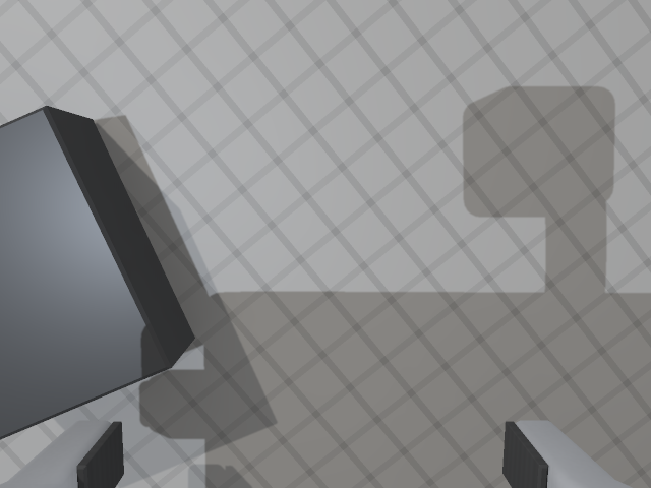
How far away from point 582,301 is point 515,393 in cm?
3.1

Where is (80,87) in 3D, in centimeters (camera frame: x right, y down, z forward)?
(-6.1, -3.9, 12.9)

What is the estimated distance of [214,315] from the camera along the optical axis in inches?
5.38

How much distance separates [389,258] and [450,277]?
0.056 feet

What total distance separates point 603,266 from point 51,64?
0.497 ft

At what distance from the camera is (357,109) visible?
0.131 metres

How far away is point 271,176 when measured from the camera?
133 mm

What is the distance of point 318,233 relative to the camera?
13.5cm

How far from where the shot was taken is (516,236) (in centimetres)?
13.6

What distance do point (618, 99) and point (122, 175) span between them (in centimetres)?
12.9

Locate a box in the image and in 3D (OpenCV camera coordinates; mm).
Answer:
(74, 275), at (-54, 7, 110)

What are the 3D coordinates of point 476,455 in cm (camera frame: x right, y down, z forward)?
(4.2, 5.9, 14.2)

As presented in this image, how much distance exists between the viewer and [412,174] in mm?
133

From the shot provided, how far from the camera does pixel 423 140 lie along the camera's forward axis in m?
0.132

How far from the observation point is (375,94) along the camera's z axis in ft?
0.430
